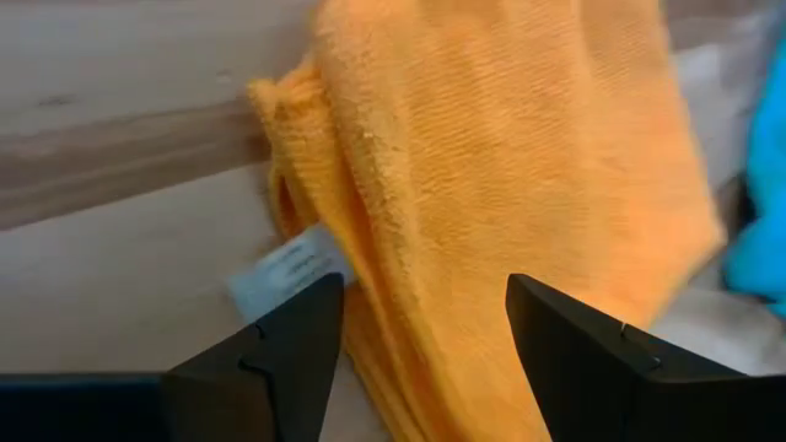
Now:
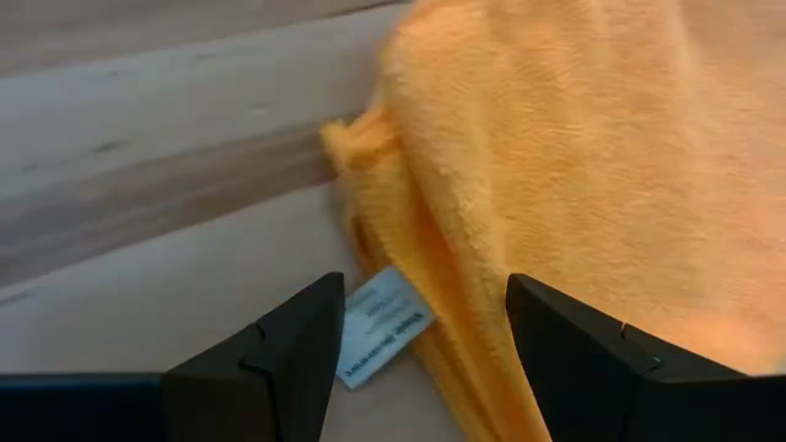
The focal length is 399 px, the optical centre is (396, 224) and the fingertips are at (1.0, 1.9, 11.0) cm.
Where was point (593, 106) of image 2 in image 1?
[504, 96]
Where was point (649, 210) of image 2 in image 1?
[546, 198]
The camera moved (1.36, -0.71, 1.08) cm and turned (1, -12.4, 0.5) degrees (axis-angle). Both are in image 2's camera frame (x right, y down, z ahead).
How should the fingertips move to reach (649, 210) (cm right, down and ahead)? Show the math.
In image 1: (546, 198)
Lens distortion: small
With the camera's turn undone = (546, 198) rotated by (-1, 12.4, -0.5) degrees = (655, 201)
Shift in y = 201 - 210 = -9 px, too small to triangulate
Depth by eye ≈ 13.9 cm
Right of the camera = (x - centre x) · depth / focal length = (649 - 396) · 13.9 / 399 = 8.8 cm
Down from the camera = (y - centre y) · depth / focal length = (210 - 224) · 13.9 / 399 = -0.5 cm
Offset = (right, down, depth) - fingertips = (8.8, -0.5, 13.9) - (1.0, 1.9, 11.0) = (7.8, -2.4, 2.9) cm
Is that point where the fingertips would close? no
